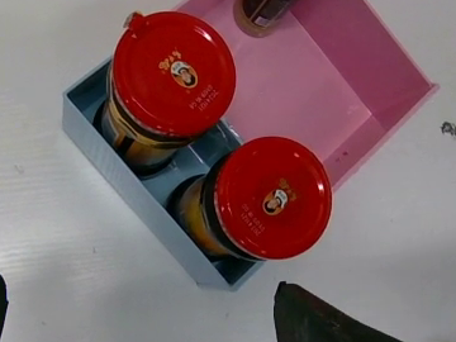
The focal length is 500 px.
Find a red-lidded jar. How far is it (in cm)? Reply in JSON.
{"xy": [172, 71], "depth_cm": 25.3}
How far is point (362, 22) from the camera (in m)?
0.375
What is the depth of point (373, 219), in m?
0.428
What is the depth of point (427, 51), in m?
0.455
